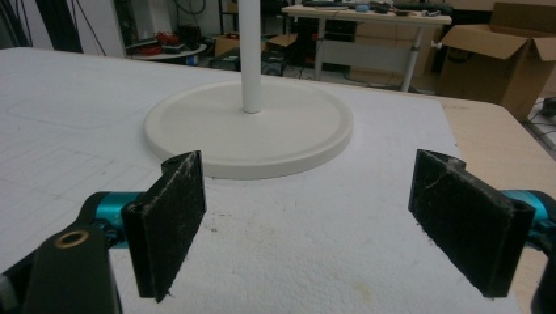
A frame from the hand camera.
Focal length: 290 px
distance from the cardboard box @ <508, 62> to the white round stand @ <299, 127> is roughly 189.5 cm
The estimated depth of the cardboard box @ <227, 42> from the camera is 243.8 cm.
